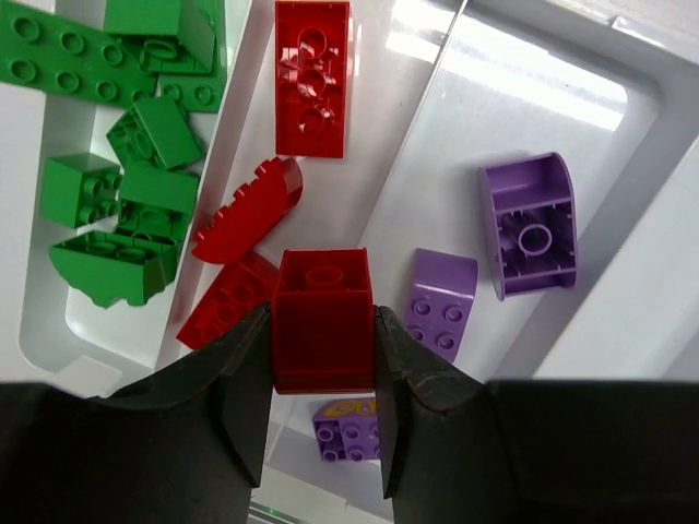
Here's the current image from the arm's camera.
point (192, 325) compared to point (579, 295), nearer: point (579, 295)
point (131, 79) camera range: 20.3 cm
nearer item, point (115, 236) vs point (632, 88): point (632, 88)
